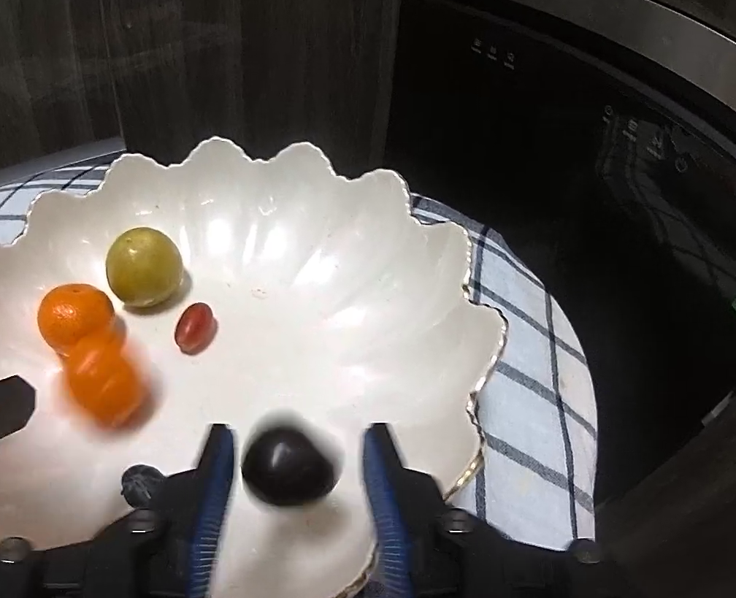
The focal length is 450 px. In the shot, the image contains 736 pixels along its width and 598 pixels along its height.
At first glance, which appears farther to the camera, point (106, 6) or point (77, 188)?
point (106, 6)

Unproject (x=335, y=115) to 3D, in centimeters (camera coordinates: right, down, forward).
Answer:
(-4.4, -29.2, 67.3)

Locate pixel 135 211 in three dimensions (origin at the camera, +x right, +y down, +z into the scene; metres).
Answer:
(-0.154, -0.061, 0.269)

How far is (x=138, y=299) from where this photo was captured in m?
0.24

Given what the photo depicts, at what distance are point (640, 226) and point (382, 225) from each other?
252 millimetres

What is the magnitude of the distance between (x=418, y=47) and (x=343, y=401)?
51.8 centimetres

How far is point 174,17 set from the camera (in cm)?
45.8

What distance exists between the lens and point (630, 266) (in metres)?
0.37

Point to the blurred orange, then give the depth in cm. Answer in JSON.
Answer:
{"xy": [102, 379], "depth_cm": 17.6}

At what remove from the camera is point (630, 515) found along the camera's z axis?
392mm

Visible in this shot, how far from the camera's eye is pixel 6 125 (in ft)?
1.40

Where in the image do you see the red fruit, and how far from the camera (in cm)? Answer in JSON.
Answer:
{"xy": [195, 328], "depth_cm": 22.9}

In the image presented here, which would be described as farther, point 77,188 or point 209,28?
point 209,28

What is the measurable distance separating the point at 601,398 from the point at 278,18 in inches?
24.26

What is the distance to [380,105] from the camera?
68.0 centimetres

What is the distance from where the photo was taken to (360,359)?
0.24 metres

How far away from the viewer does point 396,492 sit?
3.60 inches

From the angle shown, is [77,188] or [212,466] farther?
[77,188]

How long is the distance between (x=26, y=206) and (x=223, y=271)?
0.23 metres

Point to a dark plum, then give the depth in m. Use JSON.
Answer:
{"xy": [290, 464], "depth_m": 0.104}
